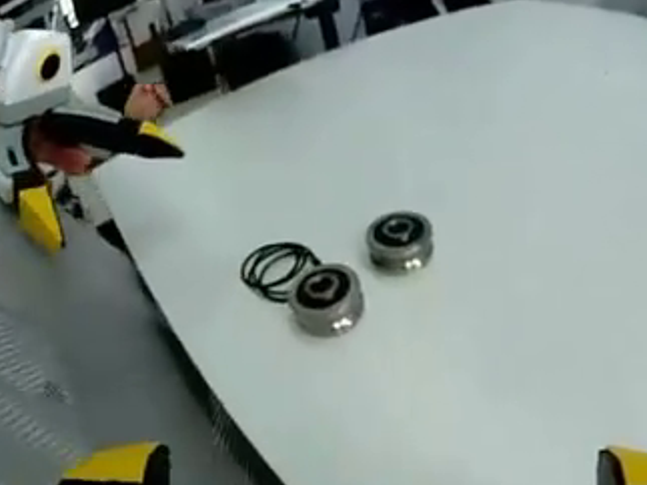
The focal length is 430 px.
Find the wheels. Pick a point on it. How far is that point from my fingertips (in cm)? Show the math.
Where the fingertips would meet: pixel (398, 437), depth ≈ 12.5 cm
Wheels: pixel (325, 299), depth ≈ 22.6 cm
Ahead = object depth − fingertip depth = 22.6 − 12.5 = 10.1 cm
Right of the fingertips ≈ -3.6 cm
Down from the fingertips ≈ -3.2 cm
Straight-line distance = √(ahead² + right² + down²) = √(10.1² + (-3.6)² + (-3.2)²) = 11.2 cm
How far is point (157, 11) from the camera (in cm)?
353.4
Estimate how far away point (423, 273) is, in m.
0.259
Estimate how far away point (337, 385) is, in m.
0.205
